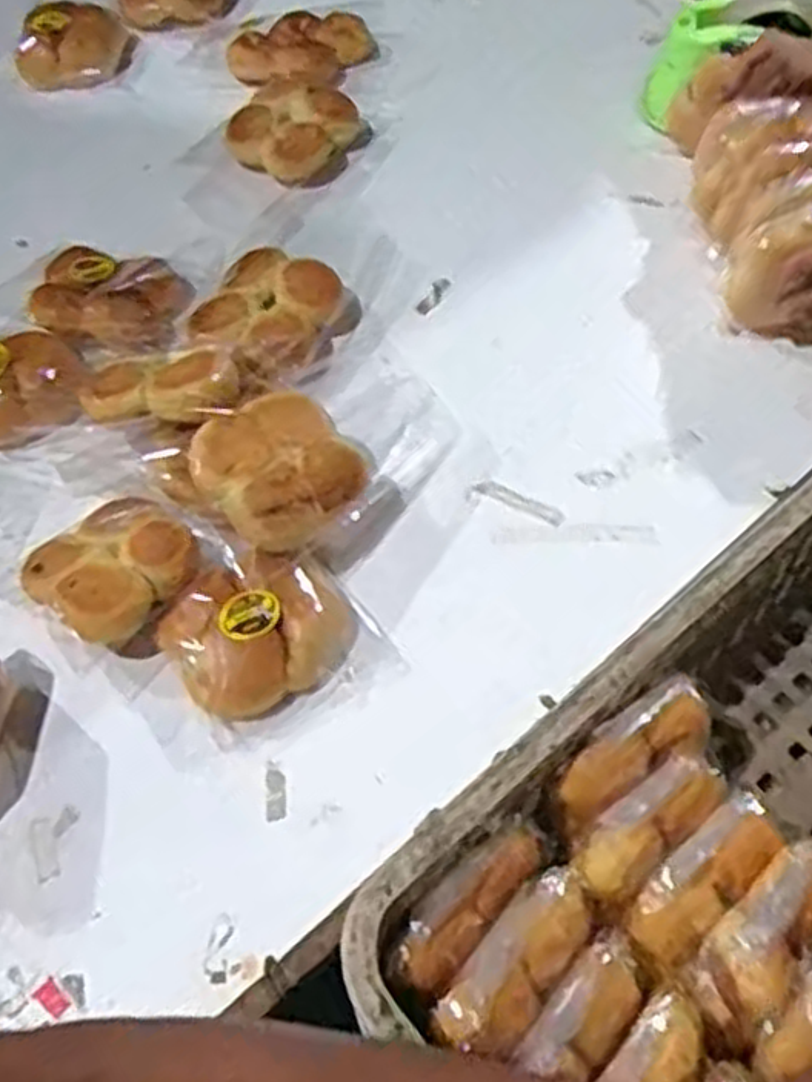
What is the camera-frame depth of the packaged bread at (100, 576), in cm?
70.5
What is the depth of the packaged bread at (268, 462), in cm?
69.9
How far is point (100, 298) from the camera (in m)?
0.821
